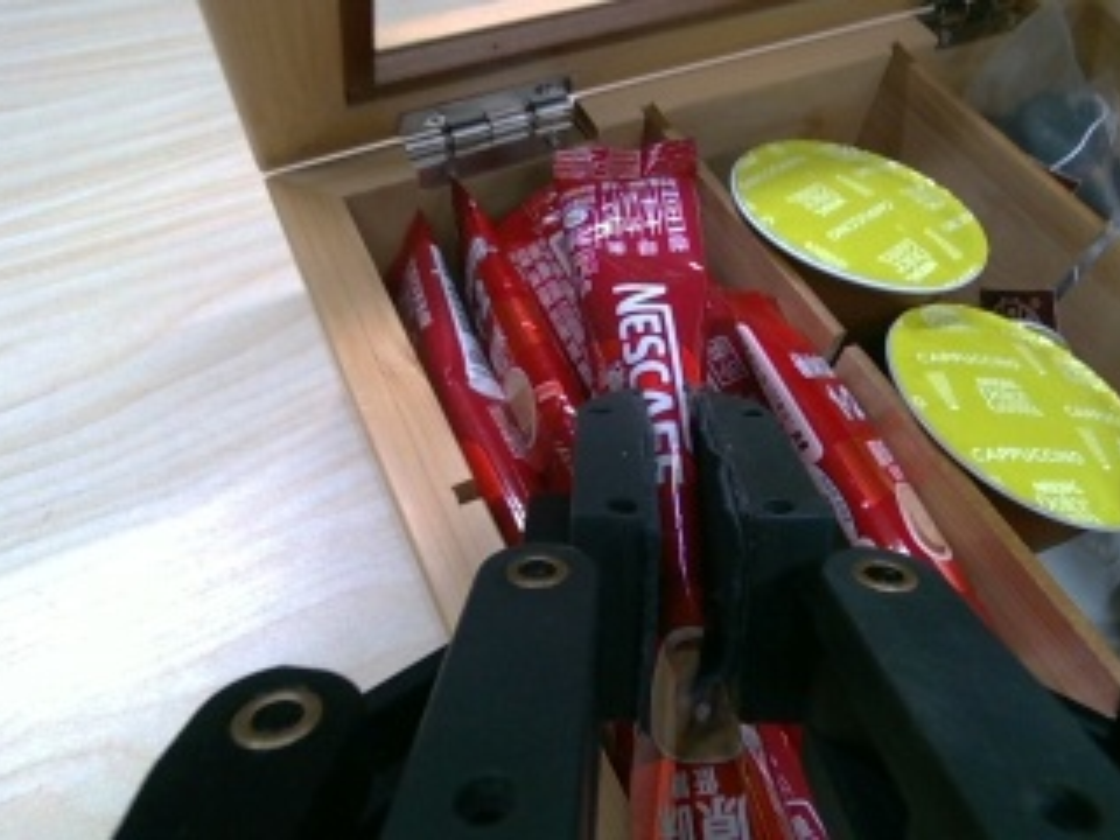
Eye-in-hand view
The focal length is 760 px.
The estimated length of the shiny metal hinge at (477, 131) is 36mm.
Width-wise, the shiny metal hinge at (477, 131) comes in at 13mm.
